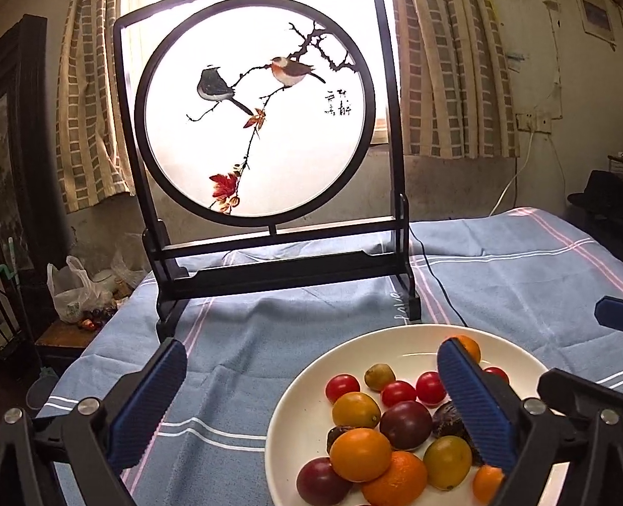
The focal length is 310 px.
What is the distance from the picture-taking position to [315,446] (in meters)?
0.218

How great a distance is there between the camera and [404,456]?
6.45 inches

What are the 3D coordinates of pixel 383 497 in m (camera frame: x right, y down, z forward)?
(0.044, 0.151, 0.144)

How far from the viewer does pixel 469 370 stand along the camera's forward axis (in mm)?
85

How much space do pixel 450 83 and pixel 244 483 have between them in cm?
100.2

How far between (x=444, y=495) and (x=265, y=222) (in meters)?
0.356

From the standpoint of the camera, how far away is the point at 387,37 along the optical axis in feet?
0.981

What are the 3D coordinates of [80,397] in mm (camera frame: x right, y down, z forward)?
(-277, 172, 263)

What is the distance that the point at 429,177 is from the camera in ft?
3.432

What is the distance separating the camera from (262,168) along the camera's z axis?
0.369 metres

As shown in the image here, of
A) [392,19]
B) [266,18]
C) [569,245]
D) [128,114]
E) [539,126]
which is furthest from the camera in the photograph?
[539,126]

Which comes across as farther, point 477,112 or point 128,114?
point 477,112

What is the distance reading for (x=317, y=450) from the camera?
21.5 centimetres

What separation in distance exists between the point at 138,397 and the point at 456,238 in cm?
59.0

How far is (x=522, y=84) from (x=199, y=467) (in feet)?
4.575

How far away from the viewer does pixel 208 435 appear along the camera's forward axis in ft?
0.771

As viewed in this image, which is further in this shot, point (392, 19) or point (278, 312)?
point (392, 19)

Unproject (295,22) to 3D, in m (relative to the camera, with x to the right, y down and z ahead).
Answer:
(-0.019, -0.280, 0.300)

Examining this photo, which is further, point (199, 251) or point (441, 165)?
point (441, 165)

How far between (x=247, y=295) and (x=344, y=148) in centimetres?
25.7

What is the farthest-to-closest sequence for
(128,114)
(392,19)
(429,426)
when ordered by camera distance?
(392,19) → (128,114) → (429,426)

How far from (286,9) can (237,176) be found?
0.736 ft

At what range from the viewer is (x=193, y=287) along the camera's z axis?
43.0 cm
